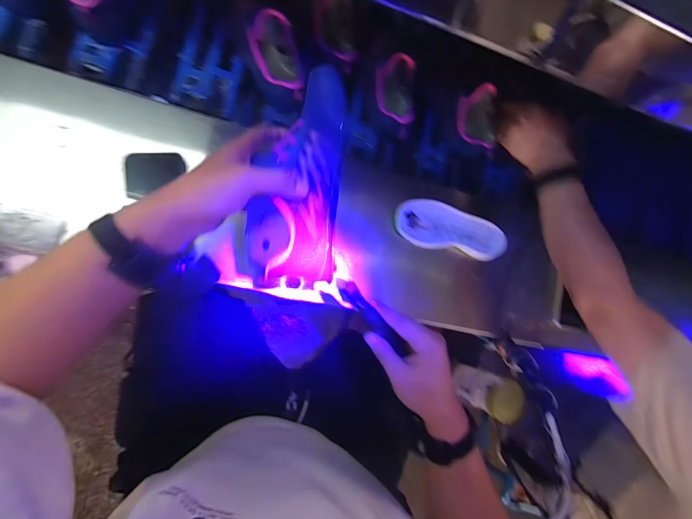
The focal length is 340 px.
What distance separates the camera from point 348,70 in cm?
54.4

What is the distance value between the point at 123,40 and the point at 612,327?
83.4 centimetres

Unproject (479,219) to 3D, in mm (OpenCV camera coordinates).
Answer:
(239, -72, 595)

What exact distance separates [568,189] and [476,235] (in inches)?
6.18

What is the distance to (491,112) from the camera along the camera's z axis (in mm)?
583

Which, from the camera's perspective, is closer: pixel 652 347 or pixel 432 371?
pixel 432 371

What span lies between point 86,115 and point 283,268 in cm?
41.7

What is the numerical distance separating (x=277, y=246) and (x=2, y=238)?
392mm

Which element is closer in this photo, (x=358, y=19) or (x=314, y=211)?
(x=314, y=211)

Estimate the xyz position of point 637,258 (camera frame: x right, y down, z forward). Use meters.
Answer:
(0.703, -0.003, 0.791)

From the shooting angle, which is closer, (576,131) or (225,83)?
(225,83)

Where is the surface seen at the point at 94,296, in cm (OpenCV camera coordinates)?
(-21.3, 3.1, 29.1)

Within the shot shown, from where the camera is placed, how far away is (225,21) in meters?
0.57

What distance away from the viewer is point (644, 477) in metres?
0.49

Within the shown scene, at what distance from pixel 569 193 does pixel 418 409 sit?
0.37 m

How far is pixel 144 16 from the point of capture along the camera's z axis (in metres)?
0.54

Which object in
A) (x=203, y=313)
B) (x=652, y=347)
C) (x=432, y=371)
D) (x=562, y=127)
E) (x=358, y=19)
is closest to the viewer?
(x=432, y=371)

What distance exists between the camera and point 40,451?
26.5 cm

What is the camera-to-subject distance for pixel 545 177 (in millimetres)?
504

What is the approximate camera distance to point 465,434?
388mm

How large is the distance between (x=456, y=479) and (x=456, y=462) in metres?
0.02

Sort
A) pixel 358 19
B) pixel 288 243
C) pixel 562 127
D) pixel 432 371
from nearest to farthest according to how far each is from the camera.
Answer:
pixel 288 243, pixel 432 371, pixel 562 127, pixel 358 19

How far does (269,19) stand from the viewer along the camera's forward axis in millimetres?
484
